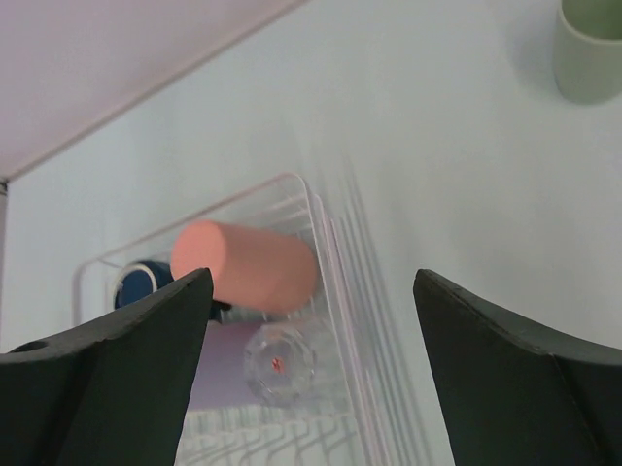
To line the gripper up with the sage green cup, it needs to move 20 centimetres to the right.
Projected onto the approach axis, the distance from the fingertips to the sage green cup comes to 20 centimetres.
